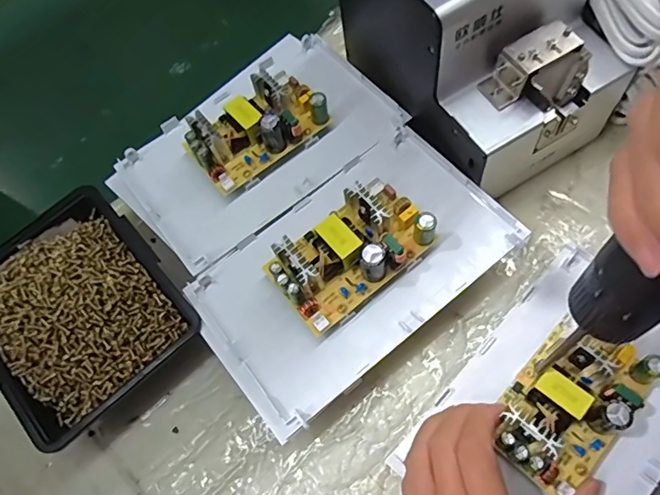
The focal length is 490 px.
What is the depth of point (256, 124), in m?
0.34
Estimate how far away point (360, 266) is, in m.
0.29
